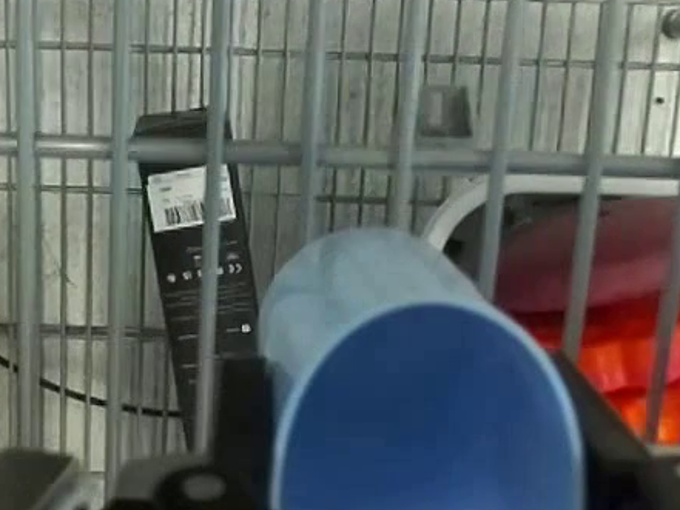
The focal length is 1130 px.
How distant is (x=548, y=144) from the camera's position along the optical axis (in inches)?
38.42

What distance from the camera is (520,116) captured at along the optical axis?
0.966m

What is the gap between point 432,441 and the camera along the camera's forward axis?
0.630 ft

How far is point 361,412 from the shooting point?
7.73 inches

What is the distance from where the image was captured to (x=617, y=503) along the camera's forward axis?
136 mm

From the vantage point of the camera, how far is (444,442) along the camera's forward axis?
0.191 meters

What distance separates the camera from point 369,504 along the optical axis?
19.2 centimetres
